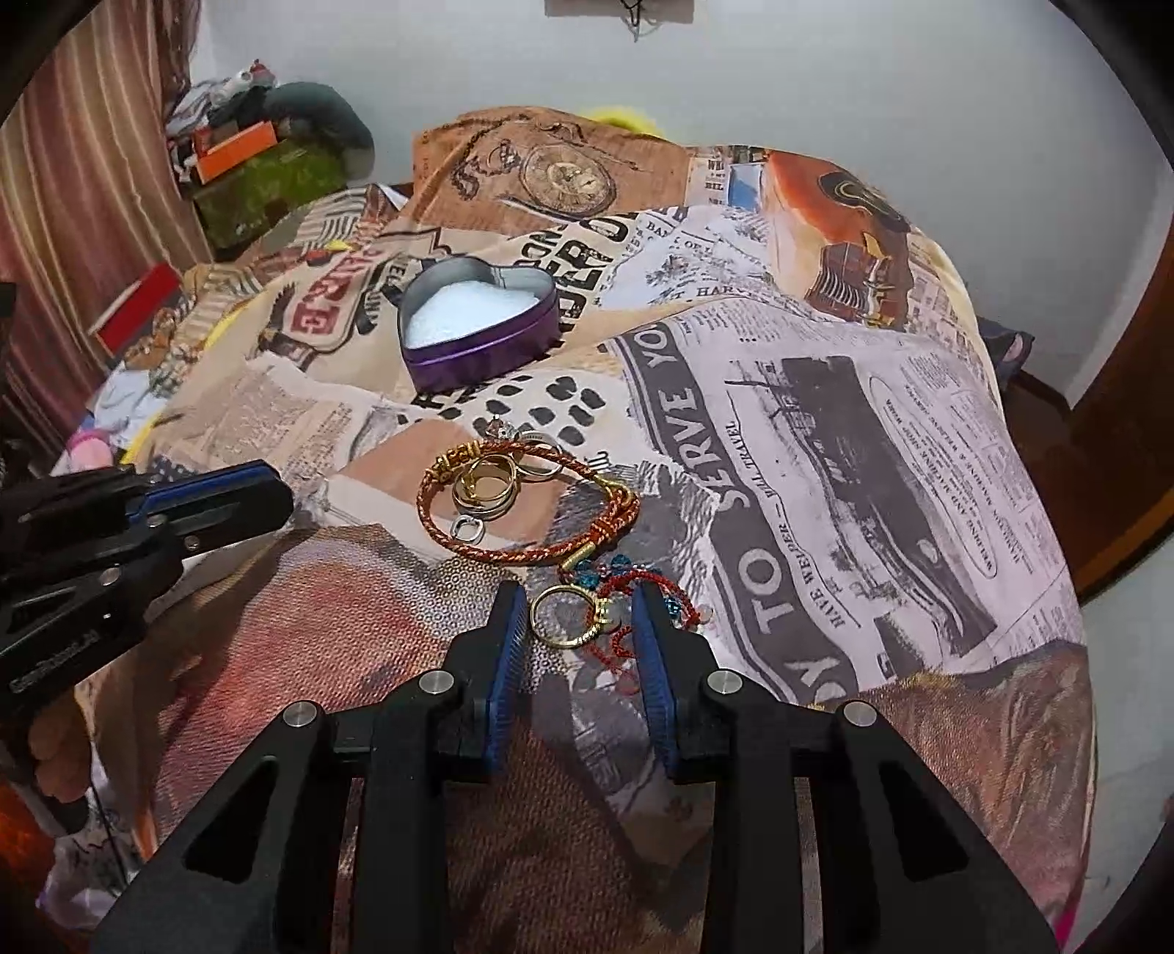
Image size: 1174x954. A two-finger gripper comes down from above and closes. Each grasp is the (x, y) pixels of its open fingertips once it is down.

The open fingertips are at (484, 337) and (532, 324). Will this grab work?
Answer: No

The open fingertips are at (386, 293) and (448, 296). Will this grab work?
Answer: Yes

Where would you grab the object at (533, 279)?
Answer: [[471, 291], [503, 263]]

